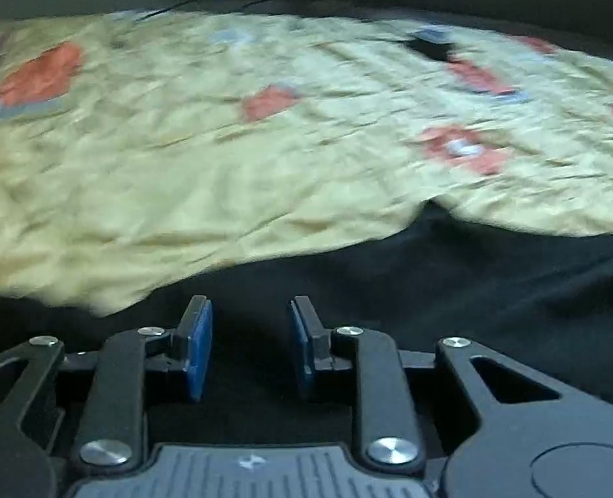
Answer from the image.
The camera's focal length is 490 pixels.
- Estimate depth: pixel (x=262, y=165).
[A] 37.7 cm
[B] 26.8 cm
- [A]
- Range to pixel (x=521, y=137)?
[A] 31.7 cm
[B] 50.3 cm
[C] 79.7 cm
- [B]
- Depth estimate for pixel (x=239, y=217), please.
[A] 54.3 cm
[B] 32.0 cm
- [B]
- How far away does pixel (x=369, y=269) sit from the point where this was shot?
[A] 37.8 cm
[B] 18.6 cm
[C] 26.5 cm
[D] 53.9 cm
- [C]
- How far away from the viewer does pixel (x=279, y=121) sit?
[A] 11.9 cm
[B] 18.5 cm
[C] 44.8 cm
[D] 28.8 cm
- [C]
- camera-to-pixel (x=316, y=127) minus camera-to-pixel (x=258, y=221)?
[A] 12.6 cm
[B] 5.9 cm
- [A]
